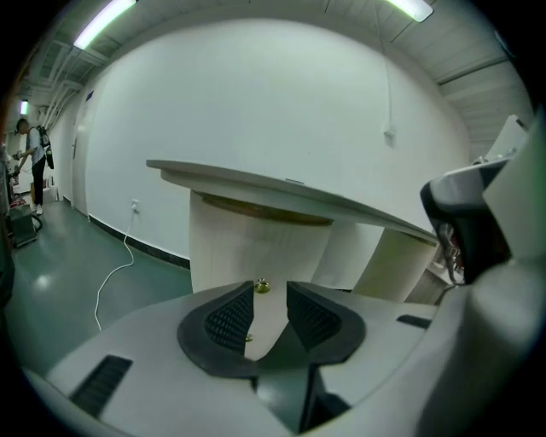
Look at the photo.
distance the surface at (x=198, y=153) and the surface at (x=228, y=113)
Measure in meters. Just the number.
0.310
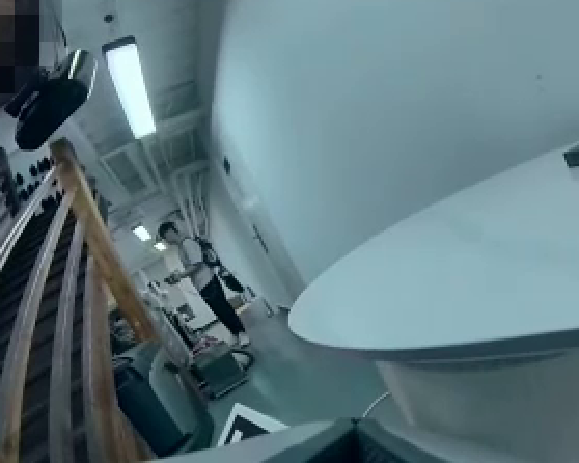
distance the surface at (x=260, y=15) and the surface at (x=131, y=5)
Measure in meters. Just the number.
1.099
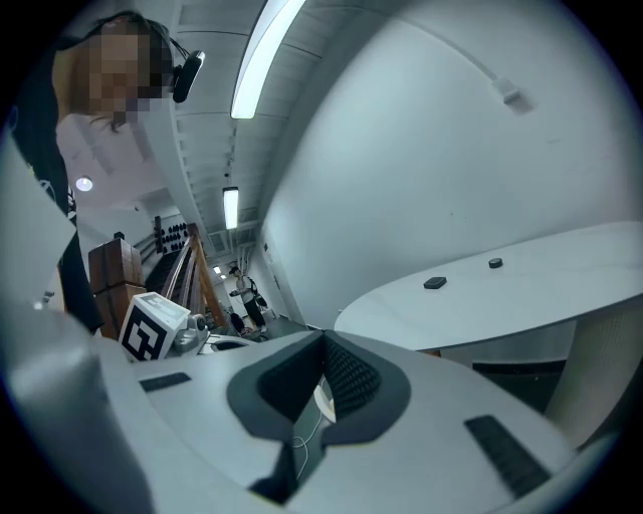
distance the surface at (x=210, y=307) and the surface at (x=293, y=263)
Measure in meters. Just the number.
1.498
